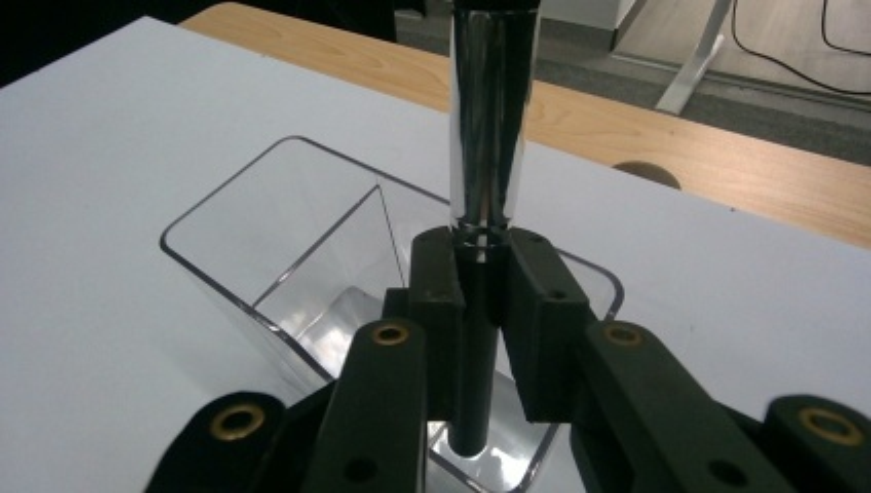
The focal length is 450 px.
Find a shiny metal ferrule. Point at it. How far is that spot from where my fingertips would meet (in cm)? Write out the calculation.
Where the fingertips would meet: pixel (470, 272), depth ≈ 11.2 cm
Shiny metal ferrule: pixel (494, 33), depth ≈ 7.0 cm
Forward = object depth − fingertip depth = 7.0 − 11.2 = -4.2 cm
Right of the fingertips ≈ 0.1 cm
Down from the fingertips ≈ -4.0 cm
Distance = √(forward² + right² + down²) = √((-4.2)² + 0.1² + (-4.0)²) = 5.8 cm
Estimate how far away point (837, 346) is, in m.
0.201
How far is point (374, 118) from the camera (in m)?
0.339
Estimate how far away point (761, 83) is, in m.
1.366
